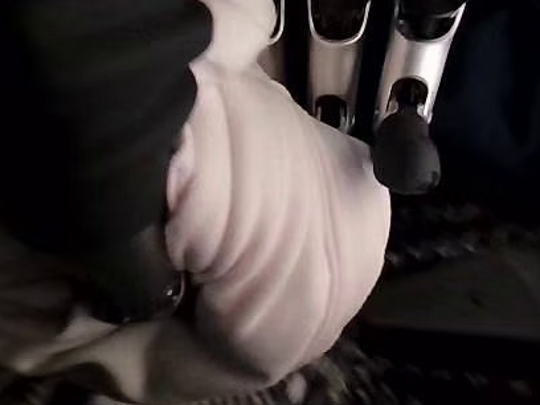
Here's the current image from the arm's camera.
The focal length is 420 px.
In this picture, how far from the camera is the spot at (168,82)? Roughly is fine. around 6 cm
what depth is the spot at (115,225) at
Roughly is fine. around 7 cm
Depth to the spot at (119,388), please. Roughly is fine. around 10 cm
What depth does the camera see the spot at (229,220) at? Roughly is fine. around 8 cm
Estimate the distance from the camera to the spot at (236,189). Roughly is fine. around 8 cm
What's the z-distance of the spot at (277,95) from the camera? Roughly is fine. around 9 cm
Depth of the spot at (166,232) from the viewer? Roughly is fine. around 8 cm
